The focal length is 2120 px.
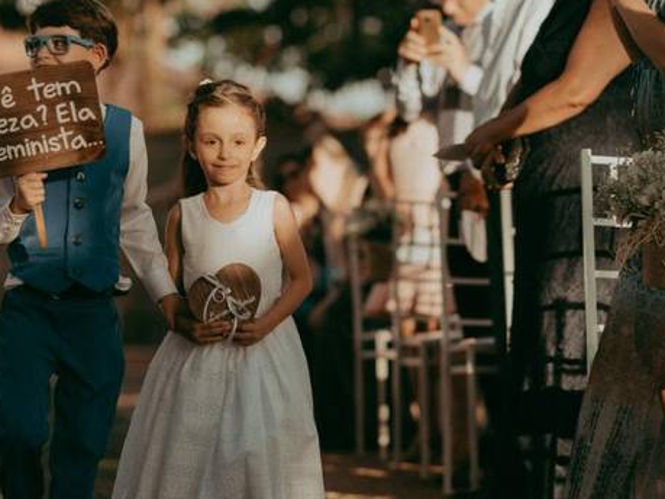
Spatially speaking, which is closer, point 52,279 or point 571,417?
point 52,279

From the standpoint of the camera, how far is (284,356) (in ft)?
21.2

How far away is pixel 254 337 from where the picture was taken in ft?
20.8

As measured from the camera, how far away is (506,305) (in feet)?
26.7

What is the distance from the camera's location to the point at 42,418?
625 cm

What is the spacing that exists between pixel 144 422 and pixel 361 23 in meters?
24.4

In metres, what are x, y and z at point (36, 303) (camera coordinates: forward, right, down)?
(6.27, -0.88, 0.16)

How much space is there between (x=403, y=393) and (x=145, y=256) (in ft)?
18.5

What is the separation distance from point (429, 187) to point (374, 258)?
0.58 meters

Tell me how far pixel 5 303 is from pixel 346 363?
6.17 meters

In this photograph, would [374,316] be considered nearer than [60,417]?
No

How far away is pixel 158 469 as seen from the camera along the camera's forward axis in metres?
6.28

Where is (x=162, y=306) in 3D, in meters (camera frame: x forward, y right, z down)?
(6.38, -0.51, 0.17)

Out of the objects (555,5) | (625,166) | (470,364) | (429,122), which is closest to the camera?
(625,166)

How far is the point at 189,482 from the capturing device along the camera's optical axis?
20.5 ft

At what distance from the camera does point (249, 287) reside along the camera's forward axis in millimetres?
6401

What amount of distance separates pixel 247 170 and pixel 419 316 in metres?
4.28

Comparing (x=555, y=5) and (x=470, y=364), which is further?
(x=470, y=364)

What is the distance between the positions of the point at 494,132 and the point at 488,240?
3.95 ft

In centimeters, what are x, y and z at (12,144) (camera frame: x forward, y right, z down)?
(612, -93, -30)

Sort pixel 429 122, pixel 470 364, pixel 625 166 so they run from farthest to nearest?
1. pixel 429 122
2. pixel 470 364
3. pixel 625 166

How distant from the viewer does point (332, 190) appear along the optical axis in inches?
540

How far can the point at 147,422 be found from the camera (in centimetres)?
636
